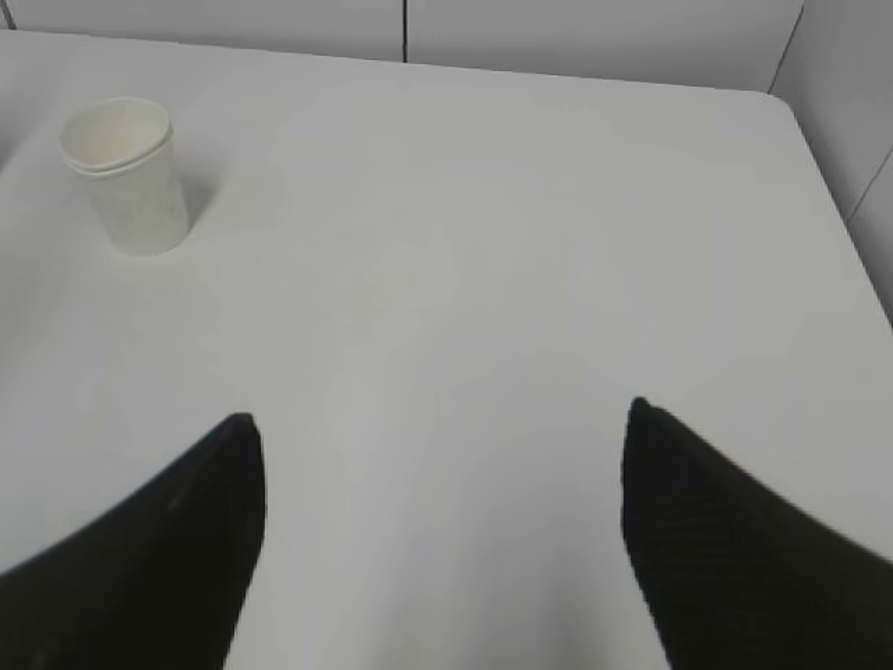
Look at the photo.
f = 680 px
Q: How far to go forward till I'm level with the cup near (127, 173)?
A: approx. 33.6 cm
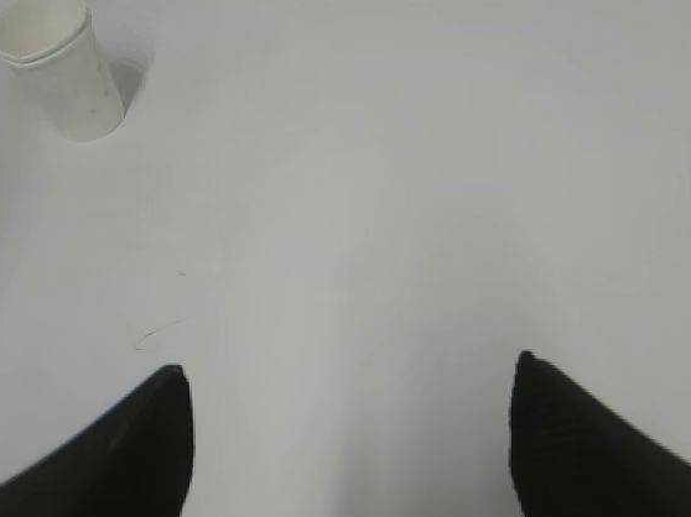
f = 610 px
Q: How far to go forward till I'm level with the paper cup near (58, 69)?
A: approx. 34.5 cm
